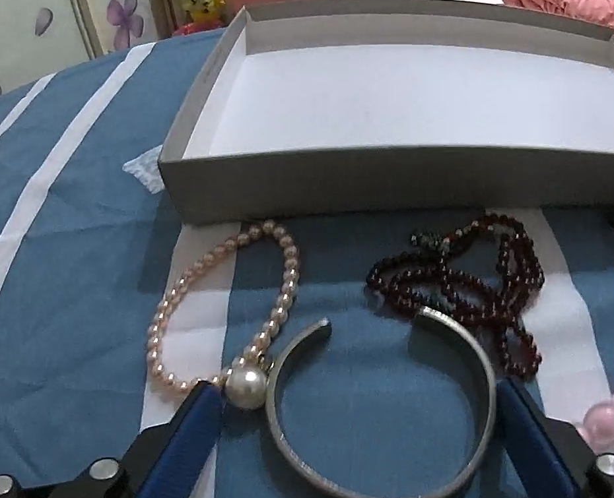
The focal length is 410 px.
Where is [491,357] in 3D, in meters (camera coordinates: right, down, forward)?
(0.059, 0.035, 0.118)

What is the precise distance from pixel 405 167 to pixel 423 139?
0.061 m

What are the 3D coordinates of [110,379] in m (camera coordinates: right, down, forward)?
(-0.071, 0.045, 0.128)

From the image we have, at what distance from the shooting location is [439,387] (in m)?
0.115

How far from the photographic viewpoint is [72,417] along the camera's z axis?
11.9 centimetres

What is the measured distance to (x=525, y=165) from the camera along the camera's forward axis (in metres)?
0.137

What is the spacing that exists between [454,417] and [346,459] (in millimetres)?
35

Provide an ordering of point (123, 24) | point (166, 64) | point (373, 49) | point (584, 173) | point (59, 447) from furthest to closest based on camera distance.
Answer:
point (123, 24), point (166, 64), point (373, 49), point (584, 173), point (59, 447)

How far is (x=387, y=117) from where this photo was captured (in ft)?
0.682

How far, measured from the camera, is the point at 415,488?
9.6 centimetres

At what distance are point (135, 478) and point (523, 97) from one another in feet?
0.876

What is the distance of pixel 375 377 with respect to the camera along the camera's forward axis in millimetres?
120

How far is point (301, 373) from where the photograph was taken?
123 mm

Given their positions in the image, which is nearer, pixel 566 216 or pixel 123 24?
pixel 566 216

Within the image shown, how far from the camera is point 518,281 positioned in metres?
0.130

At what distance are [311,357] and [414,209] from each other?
0.074 m

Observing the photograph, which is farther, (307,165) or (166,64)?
(166,64)

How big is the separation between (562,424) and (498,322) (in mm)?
49

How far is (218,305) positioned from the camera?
0.471 feet

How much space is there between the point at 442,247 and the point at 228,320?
81 mm

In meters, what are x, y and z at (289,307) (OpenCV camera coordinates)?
(-0.006, 0.020, 0.139)

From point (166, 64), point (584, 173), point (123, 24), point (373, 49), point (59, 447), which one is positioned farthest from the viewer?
point (123, 24)

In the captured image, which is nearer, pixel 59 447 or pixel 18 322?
pixel 59 447
